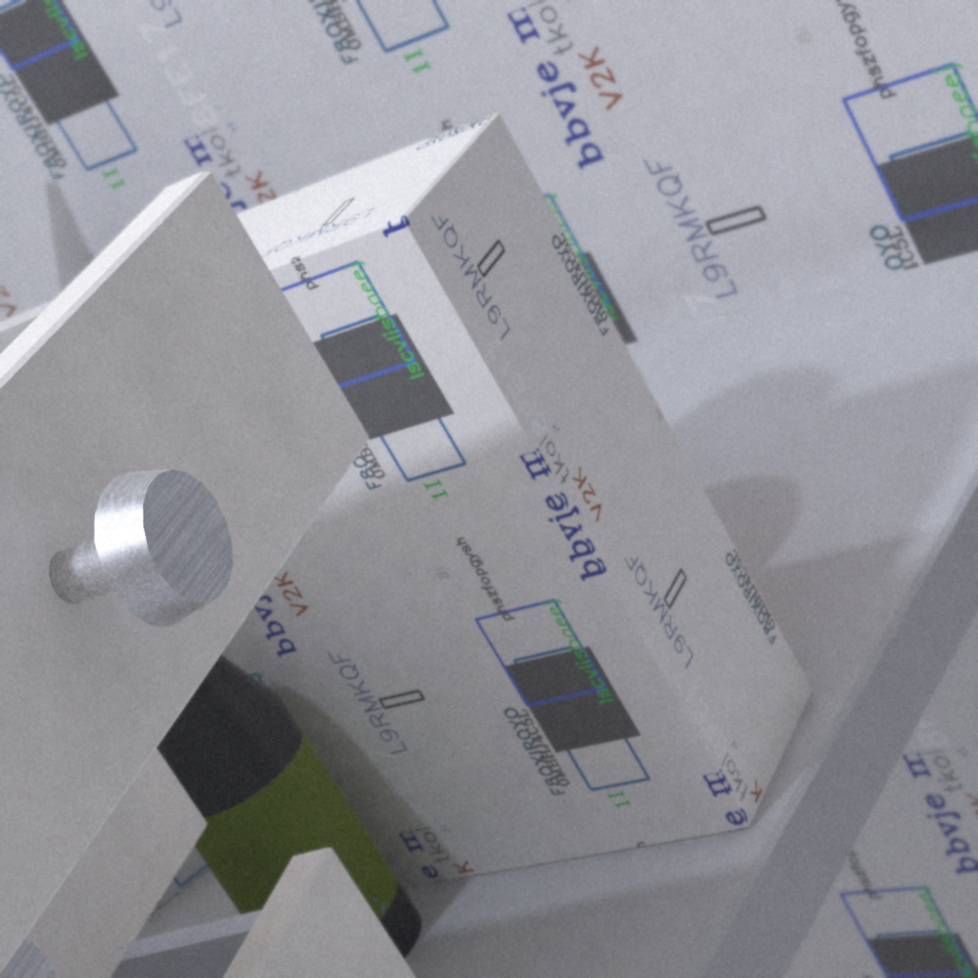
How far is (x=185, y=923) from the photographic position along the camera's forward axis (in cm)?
78.4

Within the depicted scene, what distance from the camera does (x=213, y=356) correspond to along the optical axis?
483 mm

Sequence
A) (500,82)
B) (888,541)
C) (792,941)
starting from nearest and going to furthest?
1. (792,941)
2. (888,541)
3. (500,82)

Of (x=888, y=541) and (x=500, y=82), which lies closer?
(x=888, y=541)

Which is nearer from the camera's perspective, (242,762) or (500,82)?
(242,762)

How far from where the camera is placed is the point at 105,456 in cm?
44.4

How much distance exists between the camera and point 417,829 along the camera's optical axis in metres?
0.71

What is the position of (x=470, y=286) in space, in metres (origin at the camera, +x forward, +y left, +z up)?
(0.611, 0.005, 0.052)

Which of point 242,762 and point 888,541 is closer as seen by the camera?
point 242,762

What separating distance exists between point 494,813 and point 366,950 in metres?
0.11

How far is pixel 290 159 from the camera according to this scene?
1.14 meters

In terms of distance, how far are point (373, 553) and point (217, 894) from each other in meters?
0.18

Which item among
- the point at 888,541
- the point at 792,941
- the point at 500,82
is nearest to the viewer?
the point at 792,941

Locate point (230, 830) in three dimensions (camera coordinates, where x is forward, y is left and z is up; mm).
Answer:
(670, 72, -96)

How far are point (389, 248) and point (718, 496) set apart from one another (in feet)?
0.96

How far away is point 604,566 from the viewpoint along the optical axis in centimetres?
63.2

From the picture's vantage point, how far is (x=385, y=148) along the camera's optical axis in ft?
3.65

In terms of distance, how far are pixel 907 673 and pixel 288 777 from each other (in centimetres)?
19.1

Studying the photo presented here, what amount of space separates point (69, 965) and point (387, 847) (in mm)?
188

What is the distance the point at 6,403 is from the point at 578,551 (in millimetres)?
235

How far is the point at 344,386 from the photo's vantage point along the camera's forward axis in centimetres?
63.1

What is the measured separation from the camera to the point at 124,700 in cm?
43.0

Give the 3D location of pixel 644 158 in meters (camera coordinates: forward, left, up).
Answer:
(1.048, -0.068, 0.145)
